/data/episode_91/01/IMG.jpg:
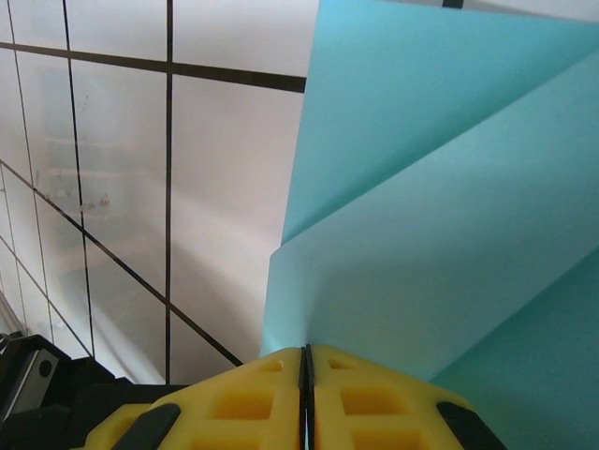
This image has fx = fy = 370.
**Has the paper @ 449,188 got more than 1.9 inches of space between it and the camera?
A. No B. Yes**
B

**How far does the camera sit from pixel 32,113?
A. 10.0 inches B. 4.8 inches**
A

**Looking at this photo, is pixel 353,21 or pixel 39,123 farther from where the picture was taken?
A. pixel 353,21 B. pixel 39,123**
B

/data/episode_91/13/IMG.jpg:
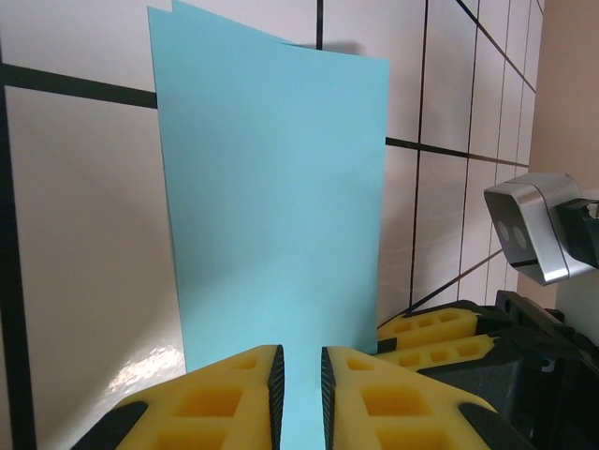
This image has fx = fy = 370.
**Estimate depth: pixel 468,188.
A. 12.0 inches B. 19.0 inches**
A

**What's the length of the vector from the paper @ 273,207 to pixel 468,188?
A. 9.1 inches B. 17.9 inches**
A

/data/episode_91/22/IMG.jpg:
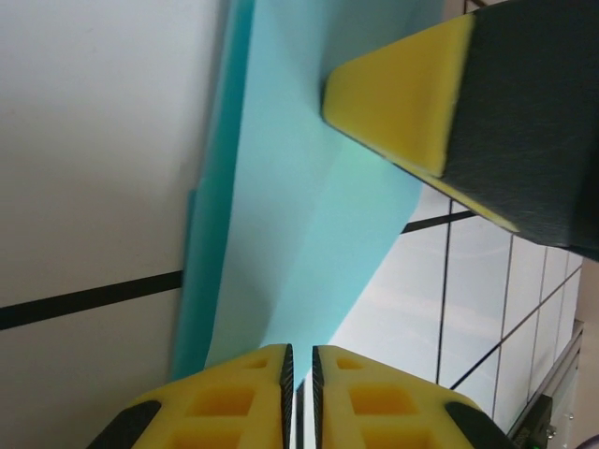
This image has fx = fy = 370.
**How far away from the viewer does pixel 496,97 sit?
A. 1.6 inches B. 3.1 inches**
B

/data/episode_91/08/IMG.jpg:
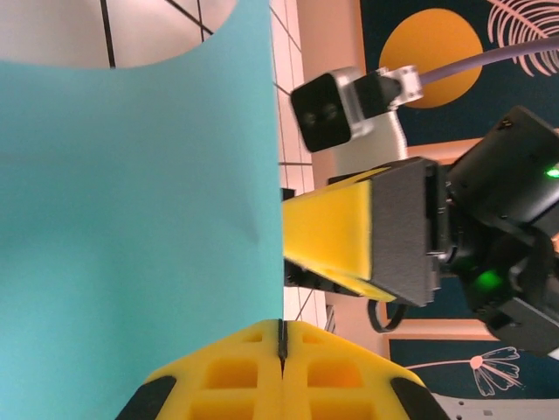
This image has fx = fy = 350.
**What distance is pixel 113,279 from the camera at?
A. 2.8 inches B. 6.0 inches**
B

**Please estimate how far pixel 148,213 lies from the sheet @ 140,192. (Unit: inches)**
0.5 inches.

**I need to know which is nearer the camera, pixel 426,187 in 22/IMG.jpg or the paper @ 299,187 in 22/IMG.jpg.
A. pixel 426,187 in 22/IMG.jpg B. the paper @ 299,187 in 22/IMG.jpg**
B

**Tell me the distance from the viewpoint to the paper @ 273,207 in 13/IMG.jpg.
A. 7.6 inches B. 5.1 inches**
B

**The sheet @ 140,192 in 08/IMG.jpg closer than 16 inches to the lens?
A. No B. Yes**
B

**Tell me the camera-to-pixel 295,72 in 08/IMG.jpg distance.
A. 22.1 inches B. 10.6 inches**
A

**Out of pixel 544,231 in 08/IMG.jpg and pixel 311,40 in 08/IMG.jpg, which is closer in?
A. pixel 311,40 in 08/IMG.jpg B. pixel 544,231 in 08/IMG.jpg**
B

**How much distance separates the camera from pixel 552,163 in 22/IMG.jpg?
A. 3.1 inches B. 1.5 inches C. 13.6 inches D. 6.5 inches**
A

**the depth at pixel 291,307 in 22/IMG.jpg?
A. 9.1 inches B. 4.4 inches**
B

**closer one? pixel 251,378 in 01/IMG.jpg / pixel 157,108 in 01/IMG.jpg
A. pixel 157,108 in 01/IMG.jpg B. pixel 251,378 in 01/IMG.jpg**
B

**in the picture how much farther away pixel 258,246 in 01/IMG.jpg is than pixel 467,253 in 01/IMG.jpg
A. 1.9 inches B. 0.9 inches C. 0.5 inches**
A

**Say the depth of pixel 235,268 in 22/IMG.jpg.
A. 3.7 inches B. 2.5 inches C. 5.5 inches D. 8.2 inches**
A

